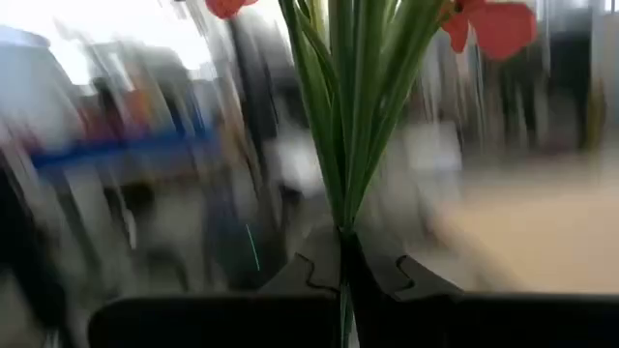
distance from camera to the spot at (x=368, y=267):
7.1 centimeters
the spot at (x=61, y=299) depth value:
47.8 centimeters
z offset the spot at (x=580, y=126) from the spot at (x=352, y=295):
269.8 centimeters
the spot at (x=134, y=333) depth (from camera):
3.6 centimeters
